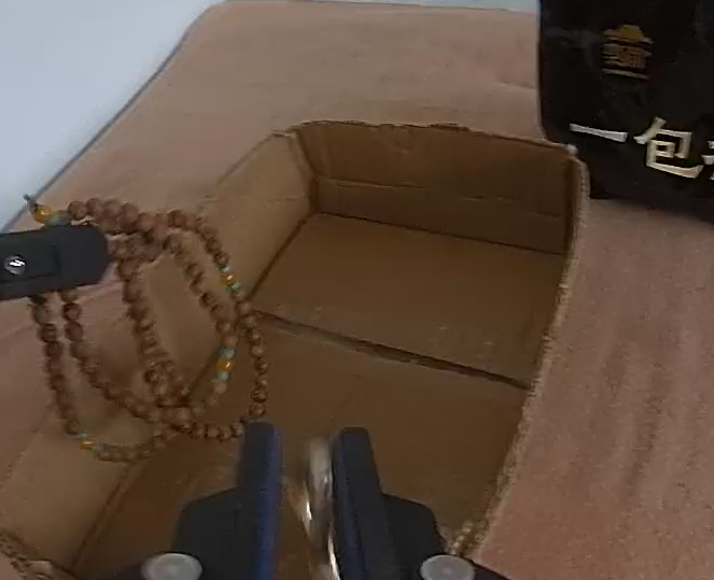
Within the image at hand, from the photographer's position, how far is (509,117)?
1.374 ft

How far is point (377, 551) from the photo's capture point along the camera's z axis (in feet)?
0.27

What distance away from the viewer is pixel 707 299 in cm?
29.1

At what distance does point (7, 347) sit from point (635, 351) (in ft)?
1.16

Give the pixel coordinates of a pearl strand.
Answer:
(321,512)

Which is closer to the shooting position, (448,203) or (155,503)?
(155,503)

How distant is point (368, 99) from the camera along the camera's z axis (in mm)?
463

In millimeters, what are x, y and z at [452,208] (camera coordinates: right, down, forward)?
(50, -42, 339)

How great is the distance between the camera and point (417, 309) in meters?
0.32

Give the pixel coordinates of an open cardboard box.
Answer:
[547,292]

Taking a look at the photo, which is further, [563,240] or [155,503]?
[563,240]

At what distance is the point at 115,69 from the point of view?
1.730ft

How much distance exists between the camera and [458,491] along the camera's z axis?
0.837 feet

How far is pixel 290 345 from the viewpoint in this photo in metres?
0.32

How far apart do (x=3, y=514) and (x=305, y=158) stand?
24.0 centimetres

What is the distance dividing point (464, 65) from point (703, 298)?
10.27 inches

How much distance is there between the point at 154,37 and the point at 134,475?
42.7 cm

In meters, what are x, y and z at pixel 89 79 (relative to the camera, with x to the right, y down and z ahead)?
(-0.223, -0.178, 0.507)

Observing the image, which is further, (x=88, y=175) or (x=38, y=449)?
(x=88, y=175)
